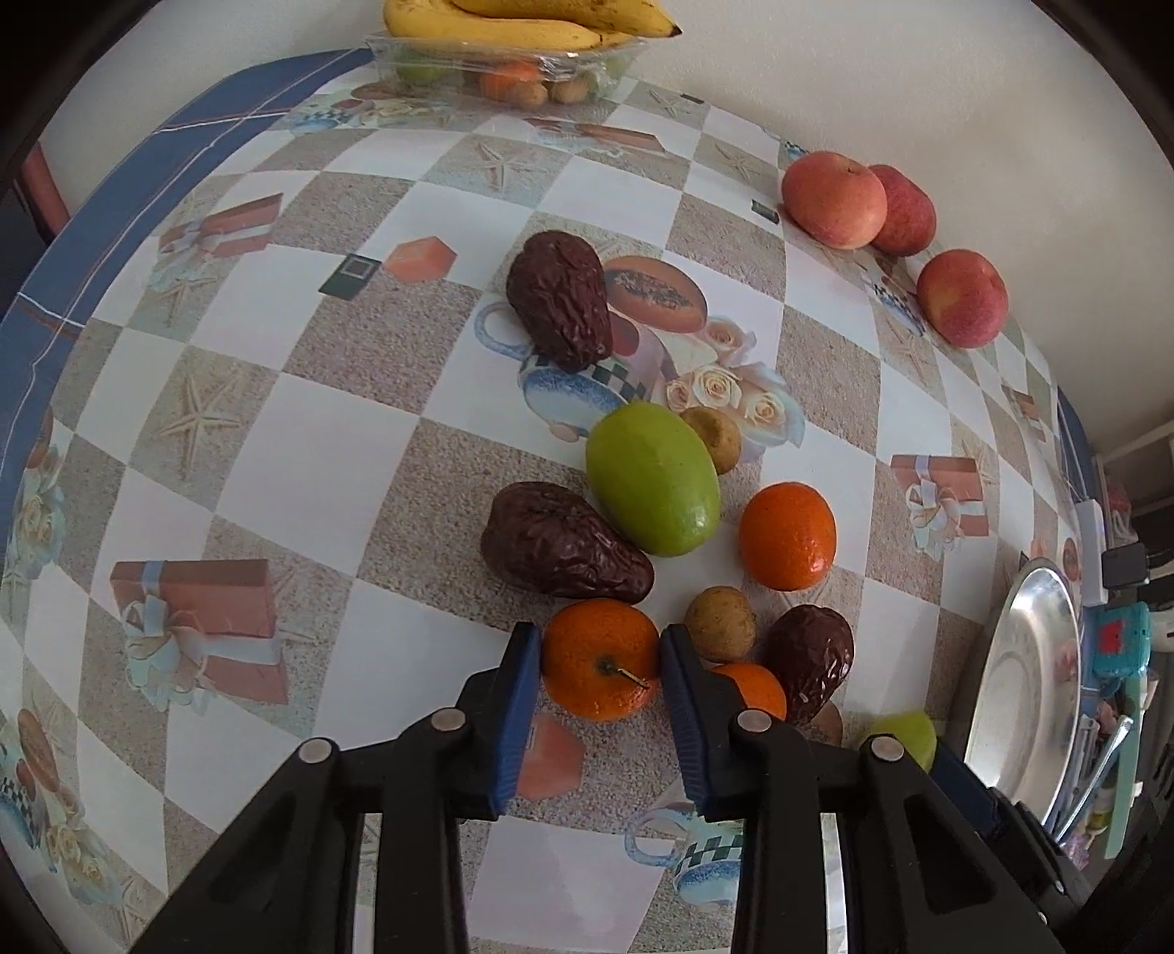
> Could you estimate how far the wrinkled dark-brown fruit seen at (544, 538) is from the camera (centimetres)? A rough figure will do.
Around 12 centimetres.
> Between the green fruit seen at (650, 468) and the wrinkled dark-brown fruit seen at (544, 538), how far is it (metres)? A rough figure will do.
I get 0.04 metres.
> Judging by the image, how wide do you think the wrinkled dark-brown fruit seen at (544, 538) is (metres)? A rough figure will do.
Something like 0.03 metres.
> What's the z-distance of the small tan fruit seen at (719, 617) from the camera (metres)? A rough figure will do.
Close to 0.14 metres.
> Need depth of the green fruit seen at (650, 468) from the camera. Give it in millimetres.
I'd say 129 millimetres.
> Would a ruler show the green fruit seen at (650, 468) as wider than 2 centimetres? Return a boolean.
True
